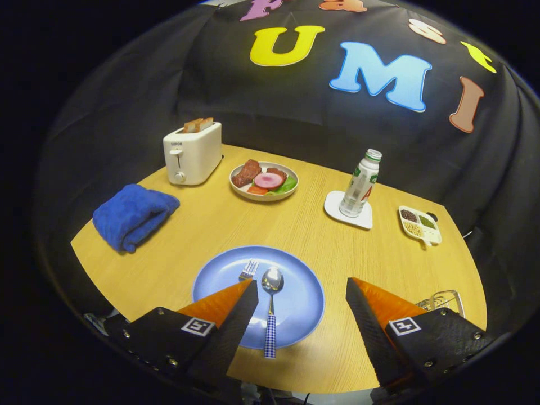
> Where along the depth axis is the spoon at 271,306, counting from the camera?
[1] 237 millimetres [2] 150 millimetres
[1]
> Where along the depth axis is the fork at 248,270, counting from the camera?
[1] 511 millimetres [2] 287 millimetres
[2]
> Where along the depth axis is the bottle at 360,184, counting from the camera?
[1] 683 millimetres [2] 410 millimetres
[2]
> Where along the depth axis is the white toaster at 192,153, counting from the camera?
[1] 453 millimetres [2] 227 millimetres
[1]
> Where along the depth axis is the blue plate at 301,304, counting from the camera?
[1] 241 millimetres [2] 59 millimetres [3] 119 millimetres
[1]
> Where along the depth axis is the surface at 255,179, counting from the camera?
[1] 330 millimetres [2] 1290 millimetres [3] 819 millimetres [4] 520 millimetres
[4]
